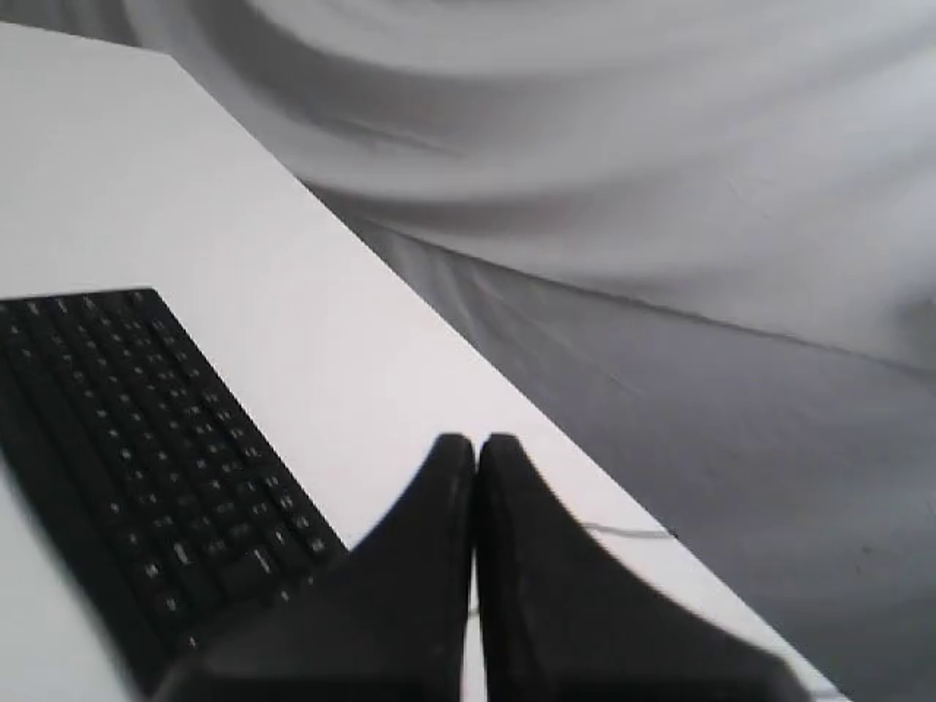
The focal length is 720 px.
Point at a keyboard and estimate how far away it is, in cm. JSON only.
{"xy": [183, 527], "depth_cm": 42.8}
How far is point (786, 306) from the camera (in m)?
1.10
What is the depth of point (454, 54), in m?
1.27
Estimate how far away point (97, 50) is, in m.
0.98
